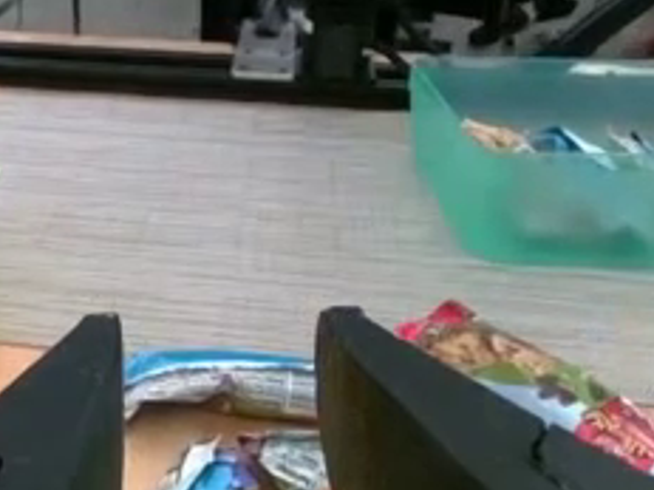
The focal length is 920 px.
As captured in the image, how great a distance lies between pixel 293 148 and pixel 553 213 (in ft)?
0.662

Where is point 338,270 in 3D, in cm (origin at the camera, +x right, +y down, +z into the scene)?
(0.4, 1.3, 50.5)

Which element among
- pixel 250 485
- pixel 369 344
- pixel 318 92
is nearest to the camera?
pixel 369 344

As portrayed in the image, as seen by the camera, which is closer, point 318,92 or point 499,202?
point 499,202

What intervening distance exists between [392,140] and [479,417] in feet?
2.010

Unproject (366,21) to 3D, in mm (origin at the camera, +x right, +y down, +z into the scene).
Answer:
(29, -179, 743)

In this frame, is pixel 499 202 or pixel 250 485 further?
pixel 499 202

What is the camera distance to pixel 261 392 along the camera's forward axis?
370 mm

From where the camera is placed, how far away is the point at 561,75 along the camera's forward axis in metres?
0.651

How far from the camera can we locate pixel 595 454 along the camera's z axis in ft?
0.252

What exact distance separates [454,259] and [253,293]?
0.121 meters

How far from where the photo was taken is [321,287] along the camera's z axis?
1.598 ft

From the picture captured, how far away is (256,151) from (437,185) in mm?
131

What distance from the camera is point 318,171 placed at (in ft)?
2.050

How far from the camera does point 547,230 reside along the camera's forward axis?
531mm

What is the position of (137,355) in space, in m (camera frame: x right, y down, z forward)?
(-0.080, 0.047, 0.382)

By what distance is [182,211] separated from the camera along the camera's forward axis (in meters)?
0.550

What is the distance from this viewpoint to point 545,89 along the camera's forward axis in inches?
25.69

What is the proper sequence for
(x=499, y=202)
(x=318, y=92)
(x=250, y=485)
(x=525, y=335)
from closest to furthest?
(x=250, y=485) → (x=525, y=335) → (x=499, y=202) → (x=318, y=92)

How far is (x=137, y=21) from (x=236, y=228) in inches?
111.72

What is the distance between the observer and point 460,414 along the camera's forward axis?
0.083 meters

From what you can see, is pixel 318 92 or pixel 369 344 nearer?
pixel 369 344

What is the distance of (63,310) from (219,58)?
404 mm
